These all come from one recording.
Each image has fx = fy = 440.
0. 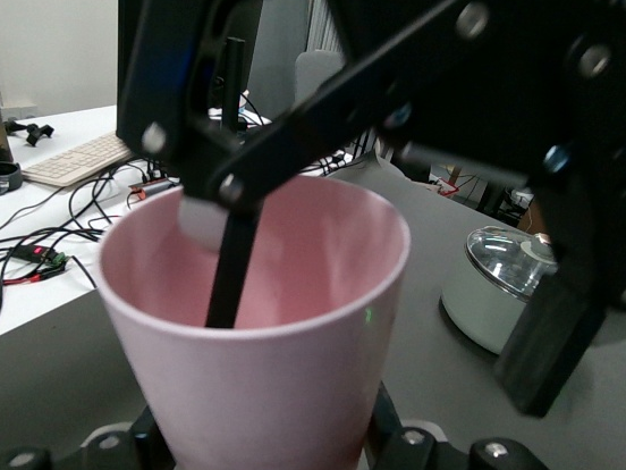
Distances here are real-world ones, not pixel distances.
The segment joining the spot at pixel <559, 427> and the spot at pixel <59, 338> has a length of 75.0 centimetres.
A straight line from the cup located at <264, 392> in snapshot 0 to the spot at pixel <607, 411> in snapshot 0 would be 83.8 centimetres long.
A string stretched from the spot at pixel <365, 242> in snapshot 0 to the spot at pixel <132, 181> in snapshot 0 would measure 99.3 centimetres.
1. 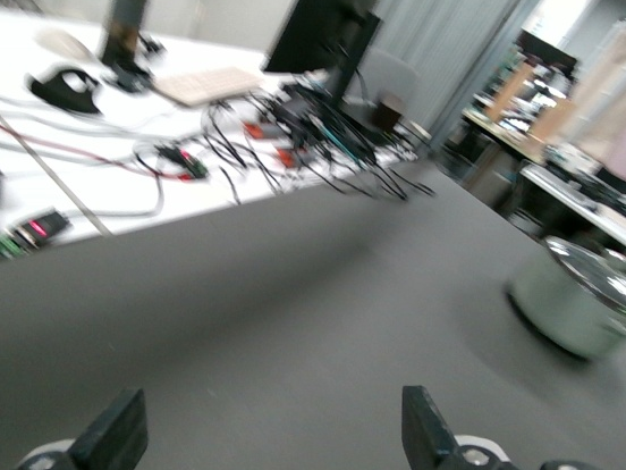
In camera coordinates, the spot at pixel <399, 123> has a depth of 147.0 centimetres.
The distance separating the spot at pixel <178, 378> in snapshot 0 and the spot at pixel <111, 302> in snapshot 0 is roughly 1.9 centimetres.
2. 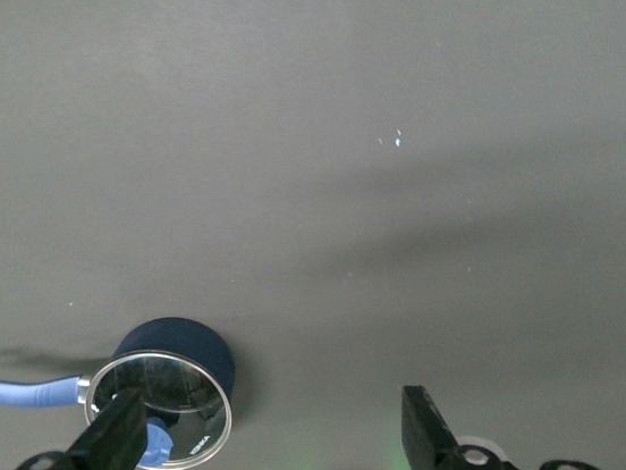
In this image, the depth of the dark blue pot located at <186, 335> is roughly 53.0 centimetres.
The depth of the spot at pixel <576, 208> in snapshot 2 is 51.8 centimetres.
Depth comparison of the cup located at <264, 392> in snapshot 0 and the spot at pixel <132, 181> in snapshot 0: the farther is the spot at pixel <132, 181> in snapshot 0.
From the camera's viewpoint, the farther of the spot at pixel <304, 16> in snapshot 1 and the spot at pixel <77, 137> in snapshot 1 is the spot at pixel <304, 16> in snapshot 1.
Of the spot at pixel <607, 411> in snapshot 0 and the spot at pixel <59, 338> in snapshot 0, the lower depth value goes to the spot at pixel <59, 338> in snapshot 0.
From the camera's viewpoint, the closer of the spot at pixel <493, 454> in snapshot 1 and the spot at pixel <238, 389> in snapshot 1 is the spot at pixel <493, 454> in snapshot 1.
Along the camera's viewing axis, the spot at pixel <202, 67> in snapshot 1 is 122.7 centimetres out.
